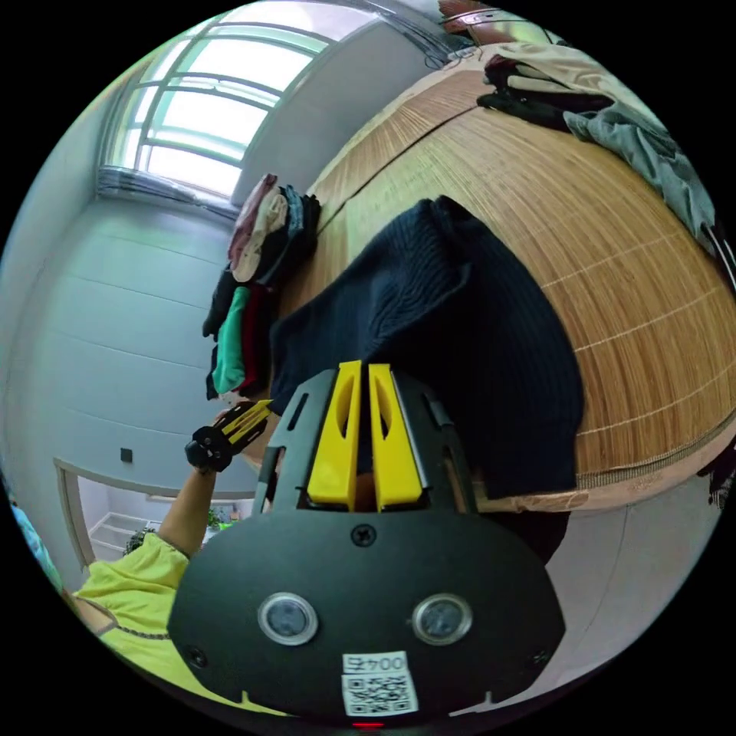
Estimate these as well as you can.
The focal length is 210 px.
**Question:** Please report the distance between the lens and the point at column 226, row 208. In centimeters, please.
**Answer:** 136.6

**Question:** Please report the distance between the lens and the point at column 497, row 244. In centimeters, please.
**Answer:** 17.3

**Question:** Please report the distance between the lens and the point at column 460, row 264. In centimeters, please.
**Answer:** 18.0

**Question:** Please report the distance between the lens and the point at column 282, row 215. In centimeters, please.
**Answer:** 51.3

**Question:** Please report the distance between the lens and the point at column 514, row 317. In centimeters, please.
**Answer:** 15.3

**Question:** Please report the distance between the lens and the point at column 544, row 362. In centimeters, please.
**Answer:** 13.1

